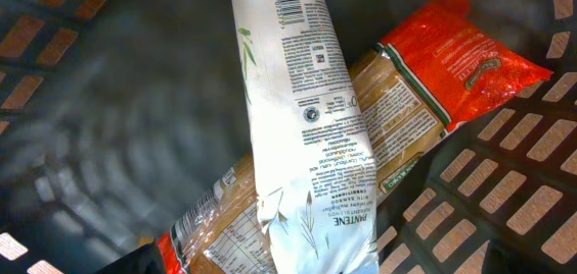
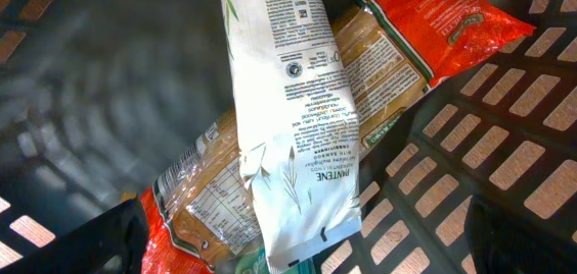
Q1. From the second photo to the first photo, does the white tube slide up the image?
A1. no

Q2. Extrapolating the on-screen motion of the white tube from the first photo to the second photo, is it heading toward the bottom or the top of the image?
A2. the top

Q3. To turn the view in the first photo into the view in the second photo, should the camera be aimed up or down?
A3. down

